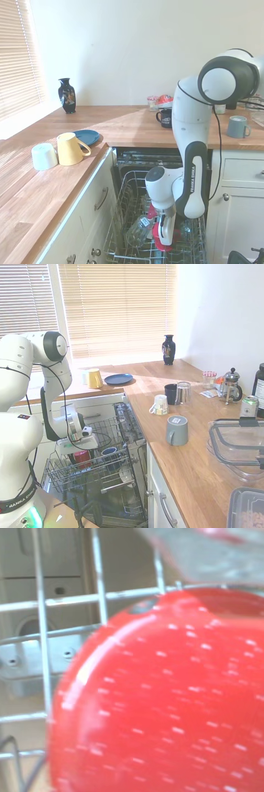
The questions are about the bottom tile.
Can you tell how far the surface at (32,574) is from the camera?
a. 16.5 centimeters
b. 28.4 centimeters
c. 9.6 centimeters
b
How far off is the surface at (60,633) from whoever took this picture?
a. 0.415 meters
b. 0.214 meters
b
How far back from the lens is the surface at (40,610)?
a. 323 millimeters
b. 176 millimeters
b
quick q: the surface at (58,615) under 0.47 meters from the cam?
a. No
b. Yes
b
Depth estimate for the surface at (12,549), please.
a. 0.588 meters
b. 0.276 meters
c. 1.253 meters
b
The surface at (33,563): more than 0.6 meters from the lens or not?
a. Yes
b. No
b
